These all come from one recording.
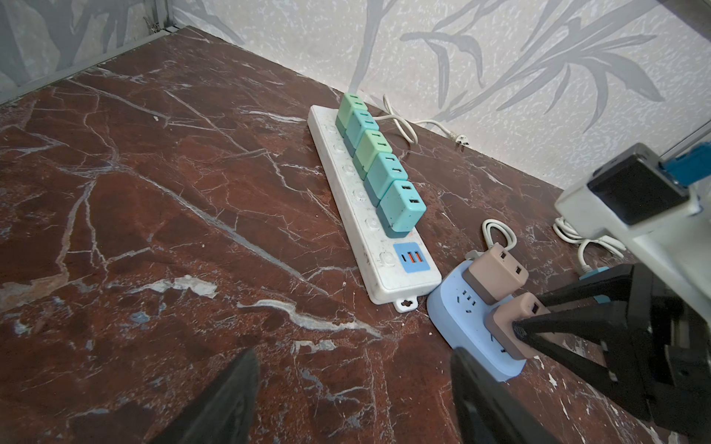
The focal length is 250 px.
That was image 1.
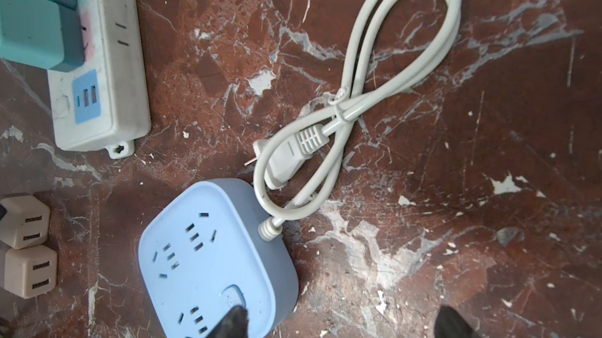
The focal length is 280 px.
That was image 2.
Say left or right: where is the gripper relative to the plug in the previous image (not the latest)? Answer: left
